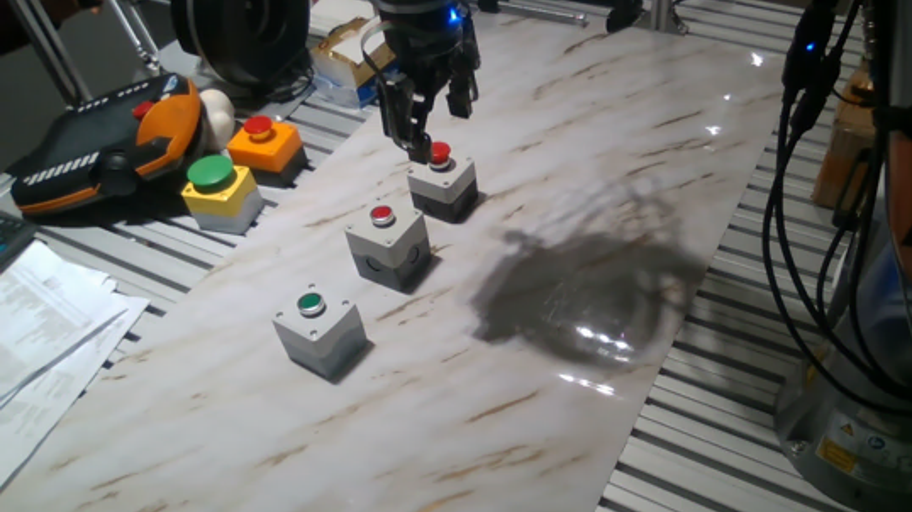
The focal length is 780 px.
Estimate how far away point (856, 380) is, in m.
0.693
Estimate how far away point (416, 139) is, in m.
0.793
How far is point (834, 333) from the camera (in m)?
0.712
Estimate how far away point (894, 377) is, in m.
0.666
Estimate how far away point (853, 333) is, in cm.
69.2
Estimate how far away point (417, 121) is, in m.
0.778
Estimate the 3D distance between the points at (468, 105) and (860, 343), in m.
0.473
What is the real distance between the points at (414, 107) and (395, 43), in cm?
6.7
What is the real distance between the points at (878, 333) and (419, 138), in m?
0.474
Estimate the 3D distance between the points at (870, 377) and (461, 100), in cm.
50.4
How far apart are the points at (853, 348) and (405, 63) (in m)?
0.489
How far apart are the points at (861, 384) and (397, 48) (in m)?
0.525
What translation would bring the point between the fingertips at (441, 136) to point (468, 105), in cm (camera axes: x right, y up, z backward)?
2.8, 3.6, -1.1
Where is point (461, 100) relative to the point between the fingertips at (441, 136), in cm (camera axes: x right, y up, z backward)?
2.1, 4.1, -0.9
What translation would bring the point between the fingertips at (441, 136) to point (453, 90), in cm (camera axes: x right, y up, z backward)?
1.2, 5.1, -0.4
